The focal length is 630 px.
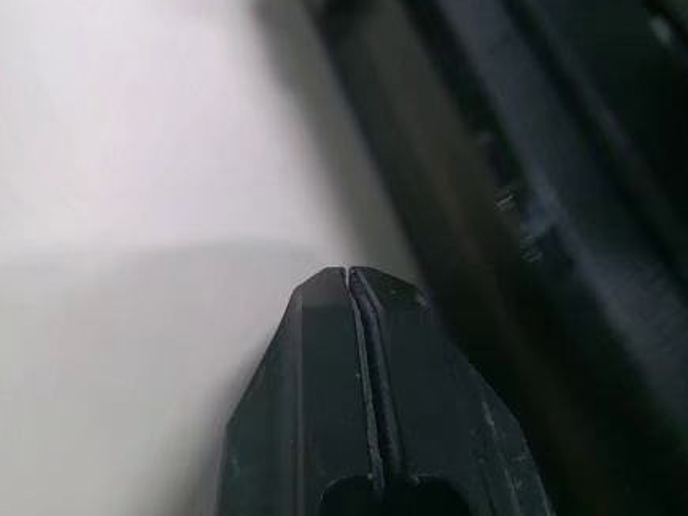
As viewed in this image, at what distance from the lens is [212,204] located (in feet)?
0.339

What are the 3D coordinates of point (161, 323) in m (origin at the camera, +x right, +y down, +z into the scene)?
(-0.027, 0.010, 0.090)

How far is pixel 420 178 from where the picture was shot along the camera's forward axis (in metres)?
0.105

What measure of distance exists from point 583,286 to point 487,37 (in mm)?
44

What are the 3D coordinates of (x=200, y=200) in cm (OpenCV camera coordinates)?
(-2.4, -1.0, 10.3)

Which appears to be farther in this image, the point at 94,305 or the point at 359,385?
the point at 94,305

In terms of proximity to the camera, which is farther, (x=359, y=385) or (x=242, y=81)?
(x=242, y=81)

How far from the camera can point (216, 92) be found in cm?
11.6

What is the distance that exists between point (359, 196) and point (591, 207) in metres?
0.041

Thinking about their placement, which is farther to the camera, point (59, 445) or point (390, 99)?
point (390, 99)

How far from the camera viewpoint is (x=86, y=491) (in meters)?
0.077

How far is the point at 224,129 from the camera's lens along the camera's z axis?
112mm

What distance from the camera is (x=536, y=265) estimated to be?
0.273ft

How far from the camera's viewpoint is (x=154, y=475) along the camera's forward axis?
3.16 inches

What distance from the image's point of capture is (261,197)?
107mm

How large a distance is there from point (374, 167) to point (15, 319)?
2.69 inches

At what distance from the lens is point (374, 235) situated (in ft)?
0.367

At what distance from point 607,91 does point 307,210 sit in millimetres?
53

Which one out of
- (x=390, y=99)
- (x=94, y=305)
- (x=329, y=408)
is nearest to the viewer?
(x=329, y=408)

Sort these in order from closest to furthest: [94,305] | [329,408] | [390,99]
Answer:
[329,408]
[94,305]
[390,99]

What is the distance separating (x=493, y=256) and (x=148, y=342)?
0.050 meters

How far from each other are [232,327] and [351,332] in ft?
0.092

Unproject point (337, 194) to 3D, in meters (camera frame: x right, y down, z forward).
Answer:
(-0.001, -0.012, 0.114)
